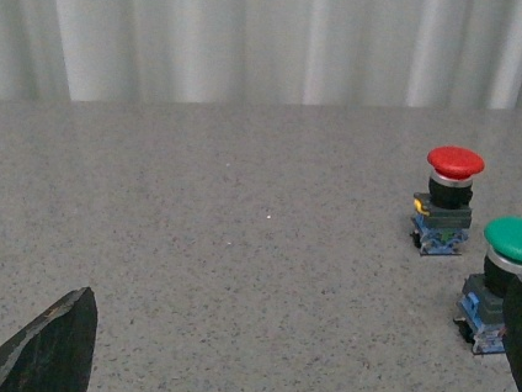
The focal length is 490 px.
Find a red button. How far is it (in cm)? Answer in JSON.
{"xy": [456, 163], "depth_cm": 33.8}
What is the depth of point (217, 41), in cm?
64.0
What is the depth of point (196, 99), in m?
0.671
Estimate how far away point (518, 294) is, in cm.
9.4
